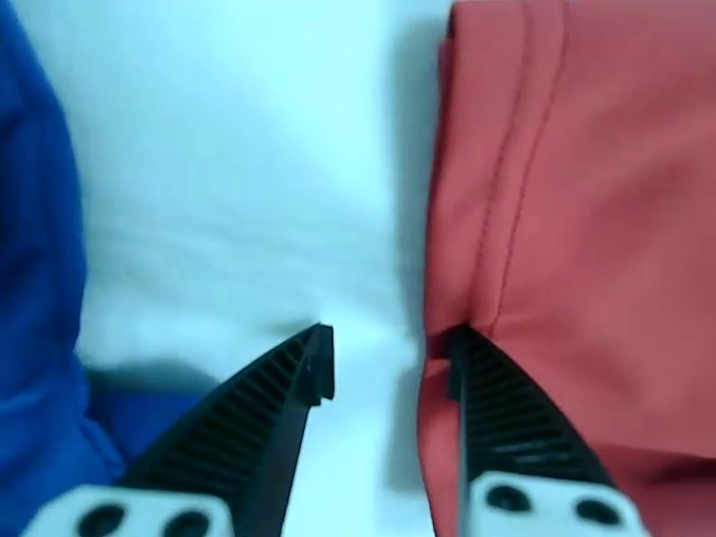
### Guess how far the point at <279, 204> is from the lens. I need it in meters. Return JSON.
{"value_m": 0.121}

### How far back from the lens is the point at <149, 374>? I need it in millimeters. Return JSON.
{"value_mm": 140}

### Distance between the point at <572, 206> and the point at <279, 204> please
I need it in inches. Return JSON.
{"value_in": 2.8}

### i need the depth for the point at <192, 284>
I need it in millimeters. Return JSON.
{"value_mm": 129}

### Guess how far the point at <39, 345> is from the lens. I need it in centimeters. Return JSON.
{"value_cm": 12.6}

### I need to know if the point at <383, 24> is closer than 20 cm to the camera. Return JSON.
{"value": true}

